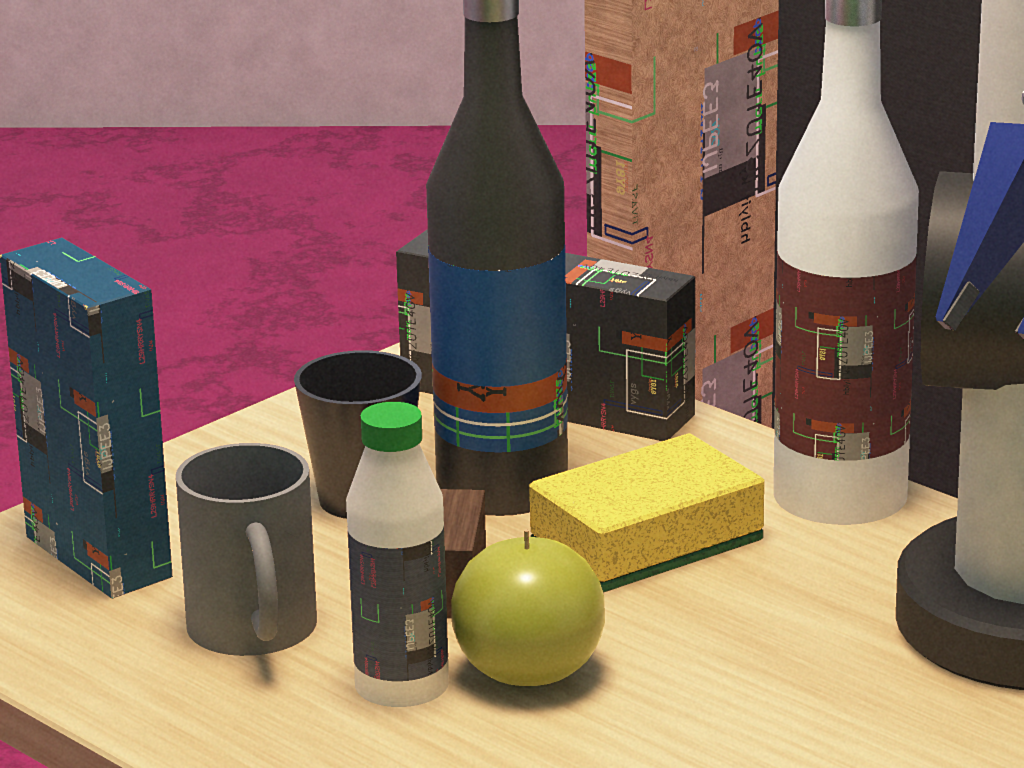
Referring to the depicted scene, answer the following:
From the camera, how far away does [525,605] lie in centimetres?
156.4

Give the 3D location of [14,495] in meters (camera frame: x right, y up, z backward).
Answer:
(-0.618, -0.138, -3.912)

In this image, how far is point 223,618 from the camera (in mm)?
1633

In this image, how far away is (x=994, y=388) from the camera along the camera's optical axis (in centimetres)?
156.2

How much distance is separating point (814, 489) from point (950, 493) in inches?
19.61

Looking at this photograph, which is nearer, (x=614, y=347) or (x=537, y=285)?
(x=537, y=285)

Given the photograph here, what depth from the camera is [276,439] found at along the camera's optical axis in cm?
187.3

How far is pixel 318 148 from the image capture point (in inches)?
196.68

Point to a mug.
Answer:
(247, 548)

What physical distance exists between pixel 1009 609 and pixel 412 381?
376mm

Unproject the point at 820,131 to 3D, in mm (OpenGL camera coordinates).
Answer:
(165, 135, -1688)

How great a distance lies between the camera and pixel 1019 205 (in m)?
1.131

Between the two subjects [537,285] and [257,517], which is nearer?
[257,517]

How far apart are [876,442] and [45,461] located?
456 mm

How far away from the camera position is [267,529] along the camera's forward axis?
5.289 ft

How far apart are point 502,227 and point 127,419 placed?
0.744 feet

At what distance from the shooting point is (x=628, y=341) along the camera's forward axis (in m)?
1.843

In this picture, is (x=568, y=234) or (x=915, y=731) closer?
(x=915, y=731)
